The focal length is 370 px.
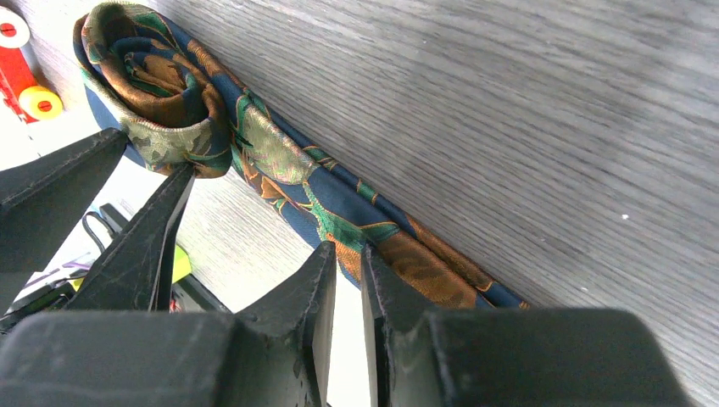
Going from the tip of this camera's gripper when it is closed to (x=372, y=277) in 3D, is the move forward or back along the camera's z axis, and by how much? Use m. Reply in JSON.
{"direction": "back", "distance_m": 0.042}

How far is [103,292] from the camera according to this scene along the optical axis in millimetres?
93

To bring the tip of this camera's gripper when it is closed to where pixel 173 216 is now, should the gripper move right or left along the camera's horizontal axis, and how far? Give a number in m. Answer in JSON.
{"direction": "left", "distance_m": 0.062}

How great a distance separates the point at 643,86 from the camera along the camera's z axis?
0.239ft

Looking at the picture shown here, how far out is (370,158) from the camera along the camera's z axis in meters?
0.129

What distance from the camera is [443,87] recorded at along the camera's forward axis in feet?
0.326

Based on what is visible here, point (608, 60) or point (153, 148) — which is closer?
point (608, 60)

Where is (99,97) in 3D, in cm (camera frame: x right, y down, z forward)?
(-9.6, -4.2, 13.7)

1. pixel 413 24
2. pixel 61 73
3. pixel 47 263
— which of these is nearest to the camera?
pixel 413 24

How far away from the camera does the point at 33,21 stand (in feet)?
0.896

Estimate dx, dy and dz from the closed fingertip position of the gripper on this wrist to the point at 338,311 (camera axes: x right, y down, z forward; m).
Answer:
(-0.006, 0.037, 0.047)

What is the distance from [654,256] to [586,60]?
50 millimetres

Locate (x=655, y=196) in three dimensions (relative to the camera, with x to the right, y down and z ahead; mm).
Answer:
(67, -3, 81)

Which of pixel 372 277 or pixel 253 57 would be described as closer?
pixel 372 277

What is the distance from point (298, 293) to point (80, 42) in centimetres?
13.2

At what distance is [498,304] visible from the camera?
4.69 inches

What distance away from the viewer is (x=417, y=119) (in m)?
0.109

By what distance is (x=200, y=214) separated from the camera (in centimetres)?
25.4

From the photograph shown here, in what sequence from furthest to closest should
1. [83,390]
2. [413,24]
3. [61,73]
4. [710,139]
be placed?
[61,73] > [413,24] > [710,139] > [83,390]

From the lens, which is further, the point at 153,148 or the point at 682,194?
the point at 153,148

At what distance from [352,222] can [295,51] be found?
0.063 meters

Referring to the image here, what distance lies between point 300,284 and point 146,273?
0.045 m

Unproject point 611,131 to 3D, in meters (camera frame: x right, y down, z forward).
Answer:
(0.057, -0.017, 0.080)

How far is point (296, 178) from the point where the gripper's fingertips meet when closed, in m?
0.036

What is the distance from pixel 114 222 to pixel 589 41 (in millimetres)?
446

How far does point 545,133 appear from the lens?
0.089 metres

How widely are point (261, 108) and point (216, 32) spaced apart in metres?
0.037
